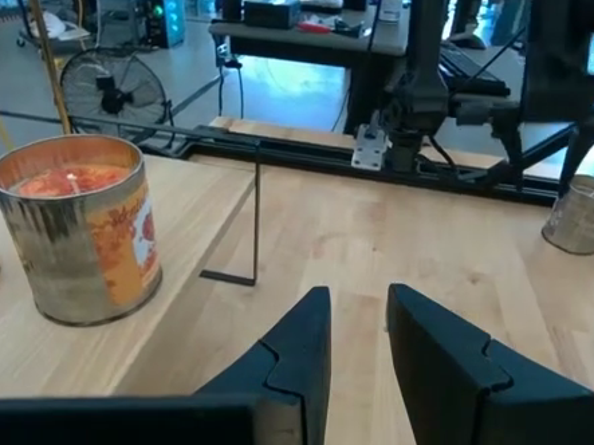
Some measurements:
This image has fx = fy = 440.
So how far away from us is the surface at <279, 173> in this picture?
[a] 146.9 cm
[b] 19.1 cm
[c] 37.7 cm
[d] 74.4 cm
[d]

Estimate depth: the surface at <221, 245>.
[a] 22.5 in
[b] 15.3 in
[a]

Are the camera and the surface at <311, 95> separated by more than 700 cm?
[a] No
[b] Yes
[a]

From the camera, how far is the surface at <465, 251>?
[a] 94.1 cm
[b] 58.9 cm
[b]

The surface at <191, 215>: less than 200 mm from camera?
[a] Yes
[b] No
[b]

